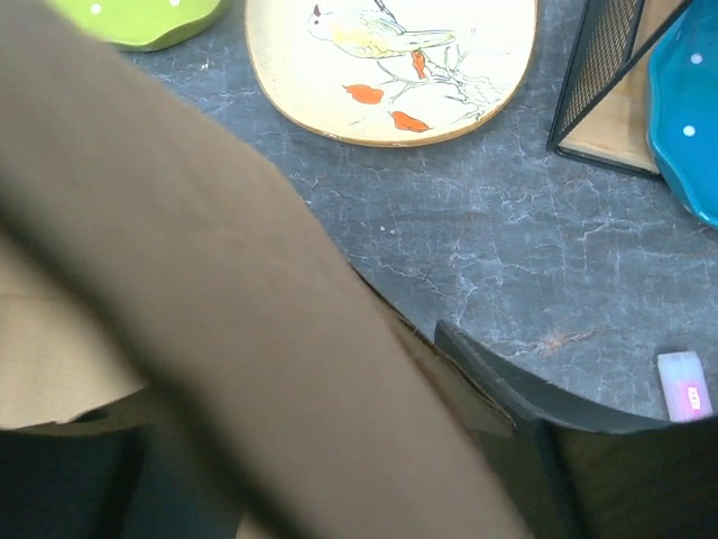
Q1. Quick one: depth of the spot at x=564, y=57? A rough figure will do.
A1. 31 cm

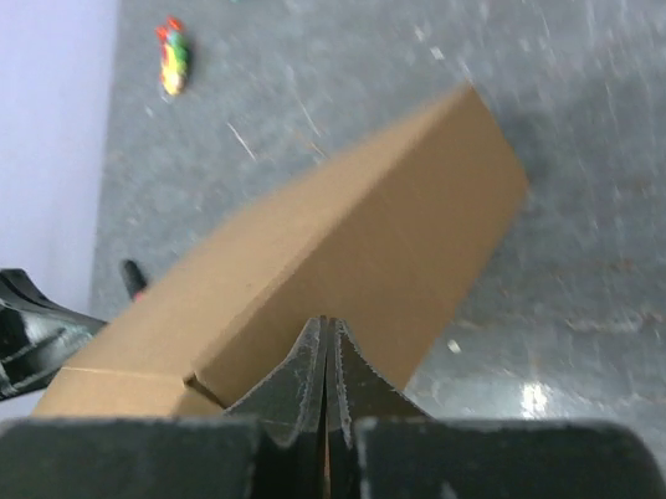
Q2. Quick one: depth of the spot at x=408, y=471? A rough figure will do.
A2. 3 cm

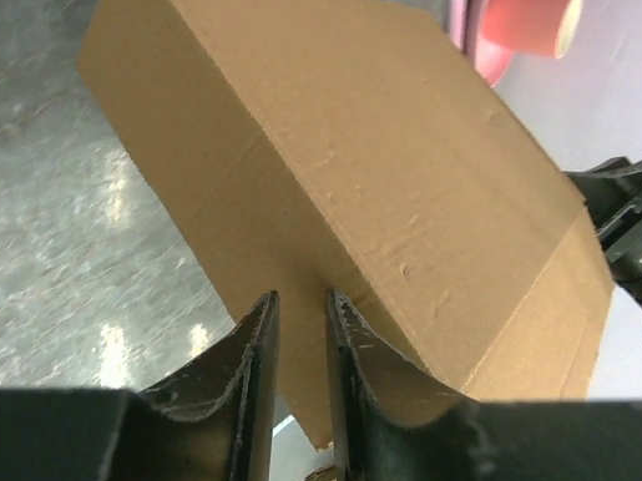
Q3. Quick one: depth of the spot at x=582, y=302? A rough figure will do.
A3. 26 cm

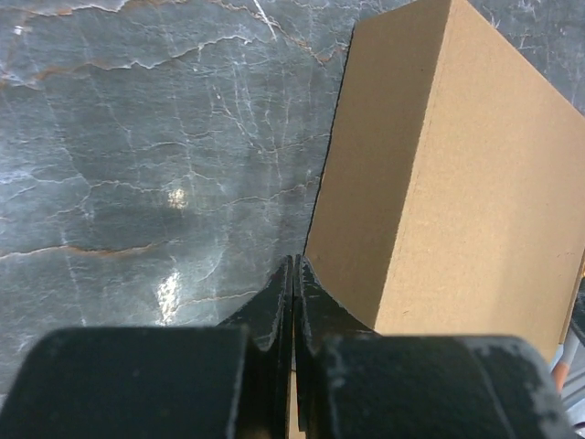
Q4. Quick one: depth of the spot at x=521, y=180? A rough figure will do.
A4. 22 cm

